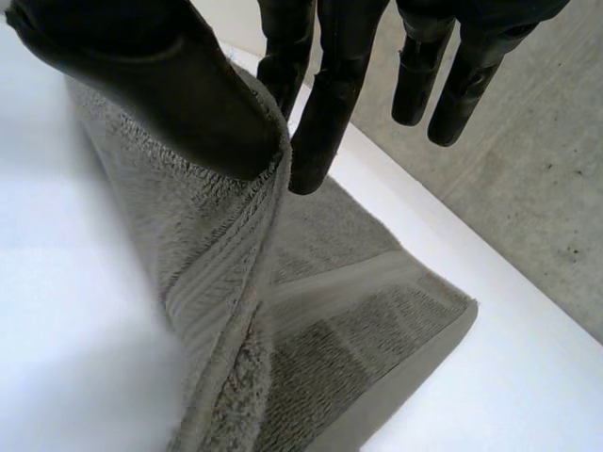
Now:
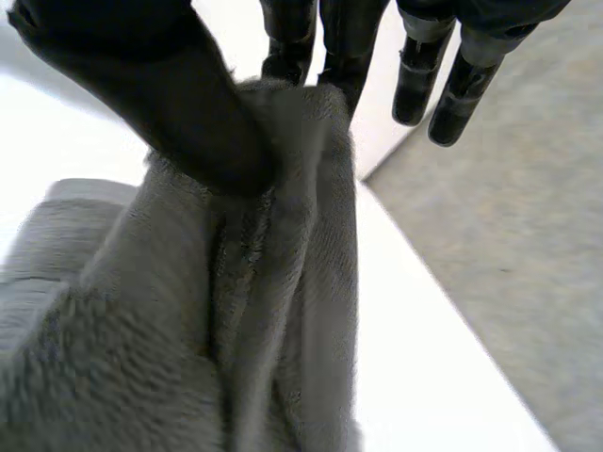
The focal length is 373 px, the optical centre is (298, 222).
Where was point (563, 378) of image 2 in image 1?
[444, 158]
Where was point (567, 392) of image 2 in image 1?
[448, 166]
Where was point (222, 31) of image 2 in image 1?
out of view
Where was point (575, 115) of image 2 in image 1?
out of view
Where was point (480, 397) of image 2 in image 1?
[382, 178]
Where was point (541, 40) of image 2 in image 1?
out of view
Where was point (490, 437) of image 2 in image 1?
[386, 193]
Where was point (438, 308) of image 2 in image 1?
[351, 137]
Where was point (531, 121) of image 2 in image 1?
out of view
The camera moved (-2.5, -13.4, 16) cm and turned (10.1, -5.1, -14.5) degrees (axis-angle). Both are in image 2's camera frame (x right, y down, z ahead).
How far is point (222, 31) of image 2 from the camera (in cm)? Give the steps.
Match in image 1: out of view, so can't triangulate
Depth by eye: about 55.2 cm
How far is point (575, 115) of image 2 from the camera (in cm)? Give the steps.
Match in image 1: out of view, so can't triangulate
Depth by eye: about 58.8 cm
